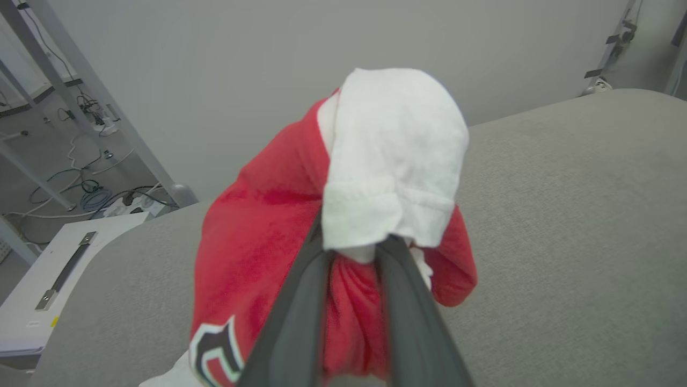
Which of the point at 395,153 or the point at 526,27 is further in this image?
the point at 526,27

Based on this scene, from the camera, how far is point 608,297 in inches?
8.60

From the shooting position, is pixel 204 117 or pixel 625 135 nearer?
pixel 625 135

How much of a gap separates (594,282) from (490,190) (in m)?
0.135

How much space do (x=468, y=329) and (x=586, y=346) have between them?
0.092 m

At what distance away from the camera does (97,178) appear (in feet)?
3.713

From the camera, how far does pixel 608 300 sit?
0.217m

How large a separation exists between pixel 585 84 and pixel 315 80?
2.595 feet

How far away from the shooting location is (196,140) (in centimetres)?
55.6

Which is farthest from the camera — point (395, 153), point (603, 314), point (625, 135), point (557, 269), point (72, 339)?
point (625, 135)

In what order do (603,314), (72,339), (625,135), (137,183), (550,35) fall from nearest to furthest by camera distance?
(603,314) → (72,339) → (625,135) → (550,35) → (137,183)

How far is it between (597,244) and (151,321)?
0.461 m

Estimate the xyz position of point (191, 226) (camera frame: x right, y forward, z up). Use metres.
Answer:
(-0.207, 0.355, -0.057)

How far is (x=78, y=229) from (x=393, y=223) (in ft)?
2.994

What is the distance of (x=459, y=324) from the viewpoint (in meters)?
0.220

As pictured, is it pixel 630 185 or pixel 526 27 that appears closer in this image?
pixel 630 185

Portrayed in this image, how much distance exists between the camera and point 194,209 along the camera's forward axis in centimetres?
39.1

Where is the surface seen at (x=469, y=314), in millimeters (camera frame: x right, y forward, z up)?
(111, 224, -113)

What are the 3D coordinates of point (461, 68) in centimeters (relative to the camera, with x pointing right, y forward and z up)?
(27.6, 59.6, 26.9)

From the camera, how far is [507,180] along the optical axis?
13.07 inches

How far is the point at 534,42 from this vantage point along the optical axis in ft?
1.955

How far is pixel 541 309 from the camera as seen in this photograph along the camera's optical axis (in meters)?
0.219

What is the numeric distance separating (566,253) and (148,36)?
0.646 m
